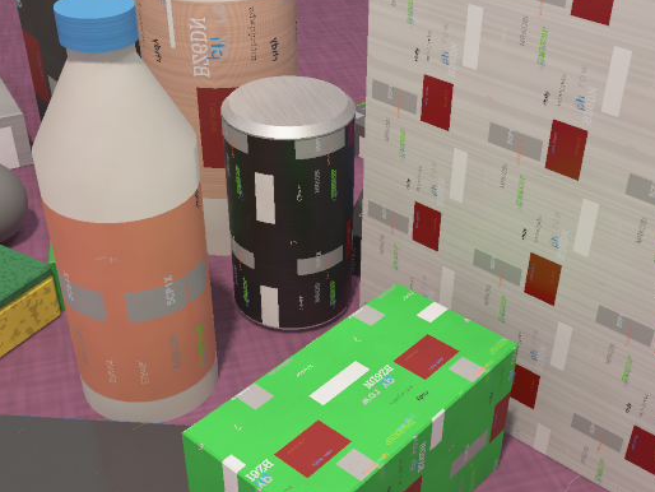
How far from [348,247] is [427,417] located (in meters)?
0.163

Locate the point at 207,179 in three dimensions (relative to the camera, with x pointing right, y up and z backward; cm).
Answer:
(-6.9, 3.8, -51.5)

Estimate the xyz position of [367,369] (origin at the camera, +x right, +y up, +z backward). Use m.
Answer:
(0.016, -0.048, -0.348)

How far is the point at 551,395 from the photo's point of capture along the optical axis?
39.0 cm

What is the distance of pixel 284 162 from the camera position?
1.386ft

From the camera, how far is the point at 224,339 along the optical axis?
478 mm

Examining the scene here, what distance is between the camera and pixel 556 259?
0.356 m

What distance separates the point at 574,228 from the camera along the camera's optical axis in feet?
1.129

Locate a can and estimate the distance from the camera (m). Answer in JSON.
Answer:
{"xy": [289, 199], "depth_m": 0.434}

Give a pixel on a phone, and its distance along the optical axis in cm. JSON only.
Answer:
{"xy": [37, 484], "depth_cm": 38.5}

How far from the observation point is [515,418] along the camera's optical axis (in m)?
0.411

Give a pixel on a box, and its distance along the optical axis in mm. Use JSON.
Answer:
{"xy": [347, 458], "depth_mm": 310}

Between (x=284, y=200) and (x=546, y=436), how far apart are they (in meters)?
0.166

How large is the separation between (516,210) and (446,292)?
0.063 metres

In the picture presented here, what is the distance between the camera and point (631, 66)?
301mm

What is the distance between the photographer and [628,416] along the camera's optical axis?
364 mm
